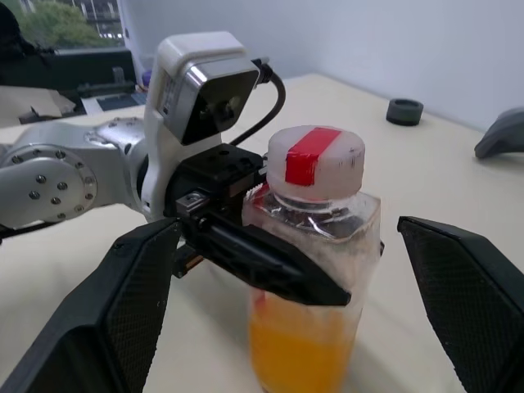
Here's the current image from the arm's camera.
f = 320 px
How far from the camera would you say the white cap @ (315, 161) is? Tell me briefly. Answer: About 11.3 centimeters.
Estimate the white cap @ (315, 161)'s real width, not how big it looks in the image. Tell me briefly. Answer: Just about 3.7 centimeters.
